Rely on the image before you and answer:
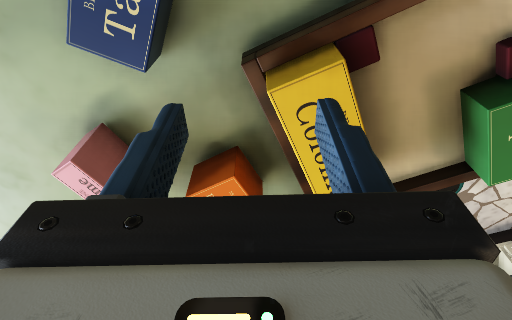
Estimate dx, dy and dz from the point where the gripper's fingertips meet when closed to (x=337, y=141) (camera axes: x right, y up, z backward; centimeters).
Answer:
(3.6, -1.5, 4.0)

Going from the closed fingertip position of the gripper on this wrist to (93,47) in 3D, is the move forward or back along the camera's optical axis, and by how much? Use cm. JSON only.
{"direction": "forward", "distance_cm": 3.1}

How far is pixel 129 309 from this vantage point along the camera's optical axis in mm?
55

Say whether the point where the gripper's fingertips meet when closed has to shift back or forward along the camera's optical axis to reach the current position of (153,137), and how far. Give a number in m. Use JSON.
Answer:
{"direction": "back", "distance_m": 0.034}

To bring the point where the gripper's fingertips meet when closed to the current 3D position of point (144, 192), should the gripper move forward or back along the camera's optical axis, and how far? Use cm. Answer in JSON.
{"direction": "back", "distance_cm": 5.8}

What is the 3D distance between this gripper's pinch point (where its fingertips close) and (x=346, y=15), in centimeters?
9.8

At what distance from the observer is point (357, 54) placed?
0.207 metres

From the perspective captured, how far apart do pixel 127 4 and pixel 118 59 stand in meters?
0.035

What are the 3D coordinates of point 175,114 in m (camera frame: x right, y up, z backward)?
(-0.039, 0.022, -0.147)

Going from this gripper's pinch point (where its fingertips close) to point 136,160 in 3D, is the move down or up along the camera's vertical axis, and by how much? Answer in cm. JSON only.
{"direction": "down", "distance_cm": 2.3}

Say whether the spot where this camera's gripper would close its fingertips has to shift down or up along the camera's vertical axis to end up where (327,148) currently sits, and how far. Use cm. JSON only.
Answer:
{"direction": "down", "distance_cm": 1.8}

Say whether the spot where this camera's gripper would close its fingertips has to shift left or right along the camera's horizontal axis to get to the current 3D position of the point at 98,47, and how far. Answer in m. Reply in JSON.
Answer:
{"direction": "left", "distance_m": 0.097}

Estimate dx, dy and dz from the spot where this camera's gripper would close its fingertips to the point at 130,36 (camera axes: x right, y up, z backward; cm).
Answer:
(-7.5, 5.4, -2.7)

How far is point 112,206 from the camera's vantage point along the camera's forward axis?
7.8cm

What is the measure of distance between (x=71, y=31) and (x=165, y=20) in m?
0.059

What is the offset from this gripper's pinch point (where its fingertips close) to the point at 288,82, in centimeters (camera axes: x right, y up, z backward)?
(2.3, 2.5, -2.6)

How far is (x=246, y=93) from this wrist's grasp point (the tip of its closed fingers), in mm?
97

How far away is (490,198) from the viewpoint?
4.451 feet

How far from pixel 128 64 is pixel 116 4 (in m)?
0.036

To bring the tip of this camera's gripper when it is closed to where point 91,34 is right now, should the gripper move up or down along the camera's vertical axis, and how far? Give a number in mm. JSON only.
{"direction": "up", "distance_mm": 55}
